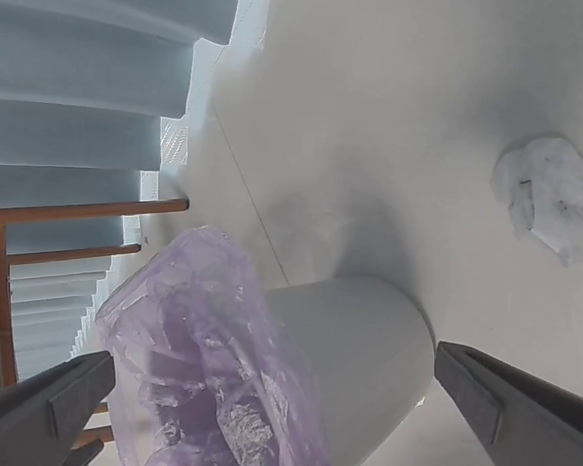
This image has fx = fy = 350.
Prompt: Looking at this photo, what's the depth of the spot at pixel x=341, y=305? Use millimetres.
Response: Around 337 mm.

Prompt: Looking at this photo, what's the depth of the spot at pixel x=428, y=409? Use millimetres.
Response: Around 378 mm.

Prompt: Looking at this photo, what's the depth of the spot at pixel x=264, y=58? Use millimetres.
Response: Around 526 mm.

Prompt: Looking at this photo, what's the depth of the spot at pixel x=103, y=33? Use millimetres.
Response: Around 493 mm.

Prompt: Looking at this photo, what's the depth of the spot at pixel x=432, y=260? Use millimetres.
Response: Around 365 mm.

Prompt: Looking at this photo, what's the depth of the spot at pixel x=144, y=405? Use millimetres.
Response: Around 338 mm.

